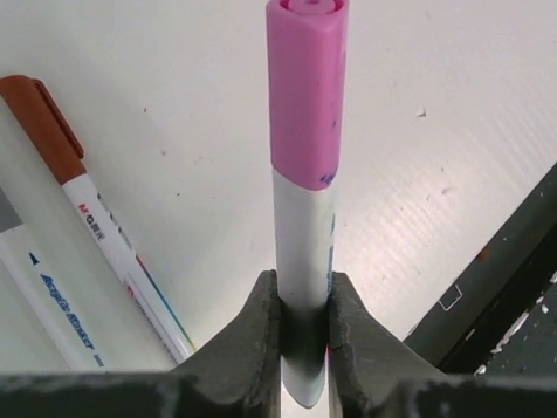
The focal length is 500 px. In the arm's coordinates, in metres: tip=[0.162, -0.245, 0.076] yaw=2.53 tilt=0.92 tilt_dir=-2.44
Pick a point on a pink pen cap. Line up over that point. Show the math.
Pink pen cap: pixel (305, 12)
Spot straight below the gripper: (261, 264)
Offset right in the picture ~ -0.025 m (measured parallel to the ground, though from here the point appears right of the landing spot)
Offset up in the picture ~ 0.046 m
Picture right, in the arm's axes = (cos(yaw), sin(yaw)) = (cos(2.53), sin(2.53)) = (-0.819, 0.574)
Picture up, in the arm's axes = (-sin(yaw), cos(yaw)) = (-0.574, -0.819)
Move = offset right * picture right + offset up * picture up = -0.025 * (-0.819, 0.574) + 0.046 * (-0.574, -0.819) = (-0.006, -0.052) m
Goal = tip + move = (0.162, -0.245) + (-0.006, -0.052) = (0.156, -0.297) m
Length of the move = sqrt((-0.006)**2 + (-0.052)**2) = 0.052 m
Already lined up (within 0.02 m)? 0.052 >= 0.02, so no
